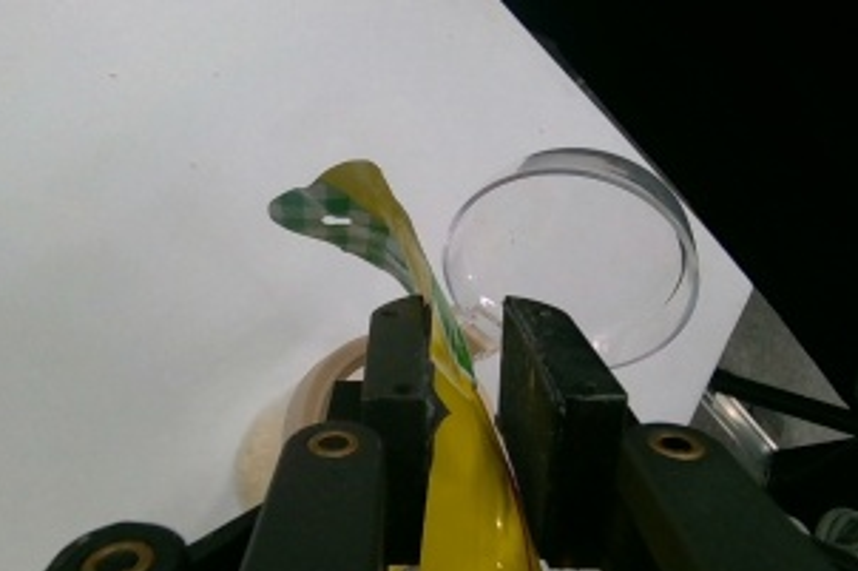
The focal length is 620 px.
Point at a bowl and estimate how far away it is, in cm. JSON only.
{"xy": [575, 257], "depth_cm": 19.7}
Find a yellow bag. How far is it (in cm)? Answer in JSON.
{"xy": [470, 566], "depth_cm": 7.7}
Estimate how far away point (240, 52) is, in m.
0.340
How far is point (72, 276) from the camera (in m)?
0.266
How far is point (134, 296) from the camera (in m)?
0.275
